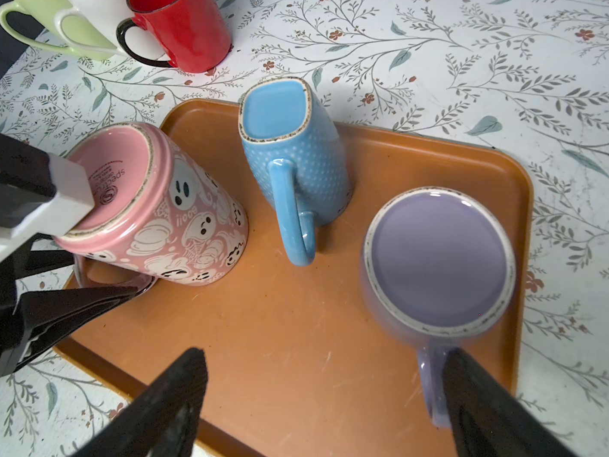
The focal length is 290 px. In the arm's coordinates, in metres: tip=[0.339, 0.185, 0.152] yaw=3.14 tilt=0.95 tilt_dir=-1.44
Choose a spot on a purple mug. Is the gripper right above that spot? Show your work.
Purple mug: pixel (439, 260)
Going straight down, the gripper lands at: (356, 359)
Offset right in the image ≈ 0.053 m
Offset up in the image ≈ 0.043 m
Image right, in the arm's axes = (cos(yaw), sin(yaw)) = (cos(3.14), sin(3.14)) = (-1.000, 0.002)
Image up, in the arm's axes = (-sin(yaw), cos(yaw)) = (-0.002, -1.000)
Move = offset right · image right + offset up · image up = 0.053 · (-1.000, 0.002) + 0.043 · (-0.002, -1.000) = (-0.053, -0.043) m
New position = tip + move = (0.339, 0.185) + (-0.053, -0.043) = (0.286, 0.142) m
Distance to move = √((-0.053)² + (-0.043)²) = 0.068 m
Lined up (within 0.02 m)? 0.068 ≥ 0.02, so no
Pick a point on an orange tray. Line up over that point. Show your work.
Orange tray: pixel (284, 349)
Going straight down, the gripper lands at: (356, 359)
Offset right in the image ≈ -0.056 m
Offset up in the image ≈ 0.007 m
Image right, in the arm's axes = (cos(yaw), sin(yaw)) = (cos(3.14), sin(3.14)) = (-1.000, 0.002)
Image up, in the arm's axes = (-sin(yaw), cos(yaw)) = (-0.002, -1.000)
Move = offset right · image right + offset up · image up = -0.056 · (-1.000, 0.002) + 0.007 · (-0.002, -1.000) = (0.056, -0.007) m
New position = tip + move = (0.339, 0.185) + (0.056, -0.007) = (0.395, 0.178) m
Distance to move = √(0.056² + (-0.007)²) = 0.056 m
Lined up before the move (within 0.02 m)? 0.056 ≥ 0.02, so no
